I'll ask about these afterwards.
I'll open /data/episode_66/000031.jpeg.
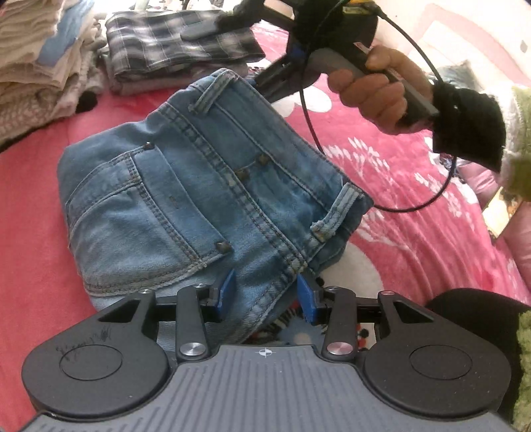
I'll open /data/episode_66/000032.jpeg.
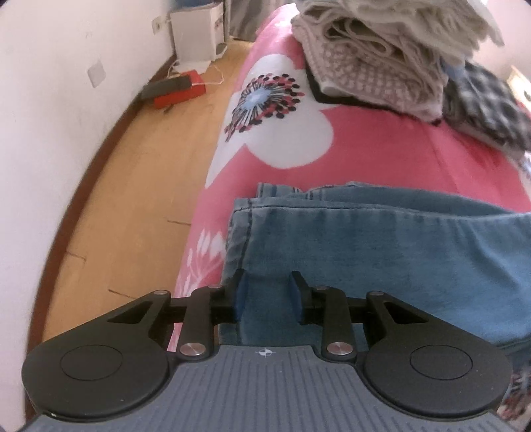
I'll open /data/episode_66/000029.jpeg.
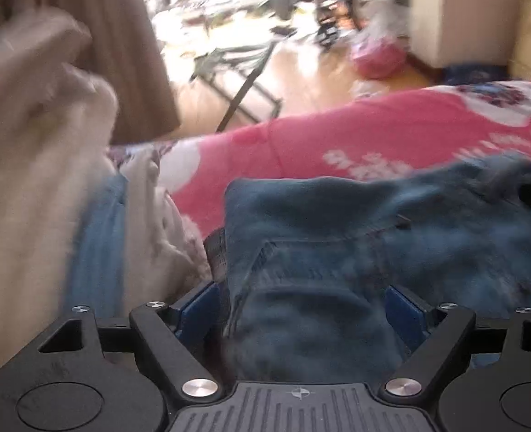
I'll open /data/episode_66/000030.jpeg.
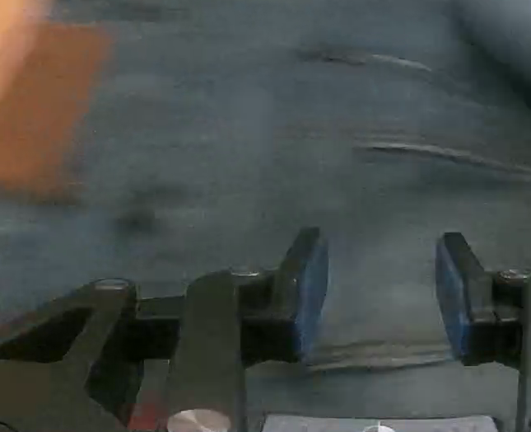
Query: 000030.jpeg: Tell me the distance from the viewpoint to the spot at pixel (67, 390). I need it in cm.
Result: Maybe 7.1 cm.
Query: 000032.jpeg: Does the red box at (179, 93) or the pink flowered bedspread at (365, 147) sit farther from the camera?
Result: The red box is further away.
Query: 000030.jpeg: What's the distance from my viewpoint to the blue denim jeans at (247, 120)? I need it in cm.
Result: Somewhere near 20.7 cm.
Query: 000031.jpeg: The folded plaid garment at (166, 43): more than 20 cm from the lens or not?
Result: yep
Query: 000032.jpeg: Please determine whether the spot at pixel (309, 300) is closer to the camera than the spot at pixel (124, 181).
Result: yep
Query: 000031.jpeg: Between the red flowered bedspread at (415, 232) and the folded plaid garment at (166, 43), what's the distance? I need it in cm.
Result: 46.5 cm
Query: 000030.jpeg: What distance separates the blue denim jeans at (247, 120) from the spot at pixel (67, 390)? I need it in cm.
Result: approx 14.7 cm
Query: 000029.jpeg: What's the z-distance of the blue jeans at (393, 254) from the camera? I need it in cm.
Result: Roughly 18.7 cm.
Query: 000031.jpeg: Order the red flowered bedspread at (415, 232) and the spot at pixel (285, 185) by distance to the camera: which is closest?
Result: The spot at pixel (285, 185) is closer.
